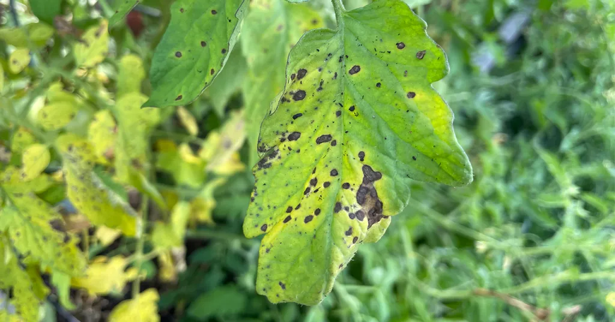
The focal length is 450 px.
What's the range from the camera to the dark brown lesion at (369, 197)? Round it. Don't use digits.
twelve centimetres
